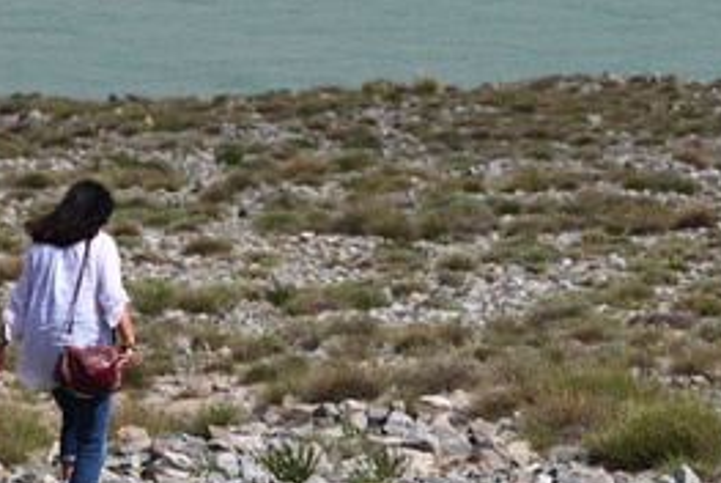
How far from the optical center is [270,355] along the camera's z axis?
15.6 metres

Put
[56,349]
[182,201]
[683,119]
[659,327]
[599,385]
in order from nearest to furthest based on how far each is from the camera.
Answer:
[56,349] < [599,385] < [659,327] < [182,201] < [683,119]

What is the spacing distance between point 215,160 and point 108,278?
17.8m

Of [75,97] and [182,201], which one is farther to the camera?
[75,97]

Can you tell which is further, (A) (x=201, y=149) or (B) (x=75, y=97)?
(B) (x=75, y=97)

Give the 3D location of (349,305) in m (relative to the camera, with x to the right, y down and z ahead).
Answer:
(-0.11, 0.65, 18.13)

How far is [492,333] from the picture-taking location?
53.8 ft

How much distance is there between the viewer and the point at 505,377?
13766mm

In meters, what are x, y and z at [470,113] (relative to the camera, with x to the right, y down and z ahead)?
(1.96, -2.28, 32.12)

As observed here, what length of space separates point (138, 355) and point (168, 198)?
9.61 m

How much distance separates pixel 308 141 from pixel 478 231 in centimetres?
726

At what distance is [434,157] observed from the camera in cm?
2803

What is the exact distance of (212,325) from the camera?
16985mm

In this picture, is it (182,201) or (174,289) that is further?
(182,201)

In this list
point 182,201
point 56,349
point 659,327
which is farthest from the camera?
point 182,201

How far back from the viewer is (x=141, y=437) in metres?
12.1

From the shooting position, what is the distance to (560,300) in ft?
58.8

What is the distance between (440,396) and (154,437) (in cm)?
248

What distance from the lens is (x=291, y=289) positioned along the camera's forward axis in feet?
61.7

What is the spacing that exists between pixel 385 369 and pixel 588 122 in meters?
17.2

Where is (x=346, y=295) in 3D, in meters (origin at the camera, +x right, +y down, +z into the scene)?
(-0.14, 0.55, 18.37)

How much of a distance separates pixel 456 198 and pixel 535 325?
736 centimetres

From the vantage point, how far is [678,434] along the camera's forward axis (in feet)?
36.5
